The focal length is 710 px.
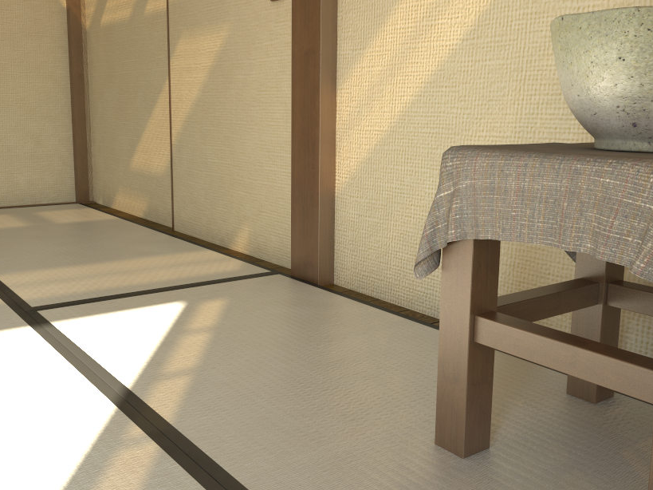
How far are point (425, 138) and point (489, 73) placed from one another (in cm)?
32

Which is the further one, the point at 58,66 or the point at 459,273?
the point at 58,66

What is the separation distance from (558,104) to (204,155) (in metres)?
2.07

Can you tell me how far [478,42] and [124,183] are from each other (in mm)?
2997

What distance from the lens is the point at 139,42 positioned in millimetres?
4079

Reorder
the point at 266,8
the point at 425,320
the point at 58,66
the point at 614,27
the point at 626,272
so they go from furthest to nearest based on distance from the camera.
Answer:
the point at 58,66 > the point at 266,8 > the point at 425,320 > the point at 626,272 > the point at 614,27

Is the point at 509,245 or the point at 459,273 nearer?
the point at 459,273

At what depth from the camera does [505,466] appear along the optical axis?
1335 millimetres

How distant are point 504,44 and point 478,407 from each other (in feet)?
3.57

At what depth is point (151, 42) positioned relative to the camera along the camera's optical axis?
3949 mm

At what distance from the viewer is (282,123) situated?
2926 mm

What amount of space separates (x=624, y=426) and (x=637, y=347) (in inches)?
12.1

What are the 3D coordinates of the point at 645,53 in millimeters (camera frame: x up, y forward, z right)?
(295, 1081, 493)

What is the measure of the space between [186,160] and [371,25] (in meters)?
1.58

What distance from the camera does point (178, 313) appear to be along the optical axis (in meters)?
2.30

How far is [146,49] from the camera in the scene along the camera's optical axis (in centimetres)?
402

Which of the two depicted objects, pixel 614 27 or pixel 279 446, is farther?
pixel 279 446

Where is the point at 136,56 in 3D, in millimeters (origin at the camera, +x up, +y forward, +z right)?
(1107, 4138, -1113)

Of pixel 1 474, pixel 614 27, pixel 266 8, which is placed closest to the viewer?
pixel 614 27

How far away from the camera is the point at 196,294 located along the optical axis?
2536mm

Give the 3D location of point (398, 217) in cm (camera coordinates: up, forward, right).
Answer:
(9, 241, 24)

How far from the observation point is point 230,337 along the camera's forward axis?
2060mm

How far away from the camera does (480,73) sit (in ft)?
6.73
